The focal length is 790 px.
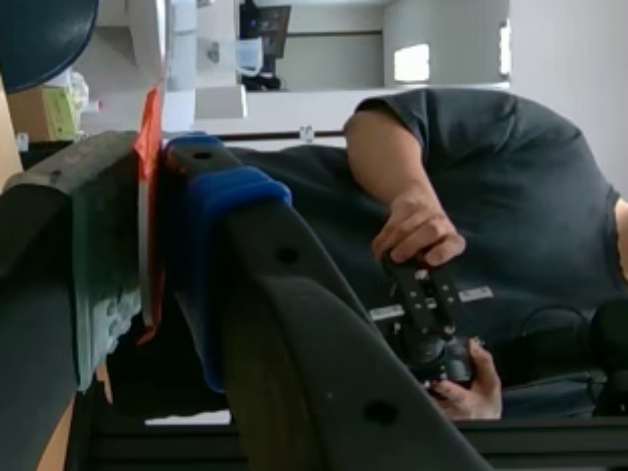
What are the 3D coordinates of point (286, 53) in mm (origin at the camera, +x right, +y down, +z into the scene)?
(-109, -724, 3081)

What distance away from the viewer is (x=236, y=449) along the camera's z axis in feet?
2.966

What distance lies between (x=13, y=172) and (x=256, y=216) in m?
0.556

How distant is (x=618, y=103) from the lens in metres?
2.731

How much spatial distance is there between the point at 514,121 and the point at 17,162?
0.776 m

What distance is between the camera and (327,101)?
2708mm

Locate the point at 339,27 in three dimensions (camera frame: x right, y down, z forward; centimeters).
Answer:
(9.9, -82.7, 308.5)

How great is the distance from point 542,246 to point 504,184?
0.341 feet

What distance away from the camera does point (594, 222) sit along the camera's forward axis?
120.5 cm

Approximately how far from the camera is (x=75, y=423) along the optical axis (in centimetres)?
82.4

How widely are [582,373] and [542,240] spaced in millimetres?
196

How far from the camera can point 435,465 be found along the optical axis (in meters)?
0.066

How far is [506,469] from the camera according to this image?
0.916 meters

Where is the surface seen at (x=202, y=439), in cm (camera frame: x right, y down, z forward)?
(-12.7, 22.7, 90.5)

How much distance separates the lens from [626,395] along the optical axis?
975 millimetres

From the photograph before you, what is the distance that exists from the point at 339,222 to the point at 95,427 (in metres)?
0.424

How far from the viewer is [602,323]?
1058mm

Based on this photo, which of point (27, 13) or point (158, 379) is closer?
point (27, 13)

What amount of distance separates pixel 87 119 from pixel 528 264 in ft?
5.124
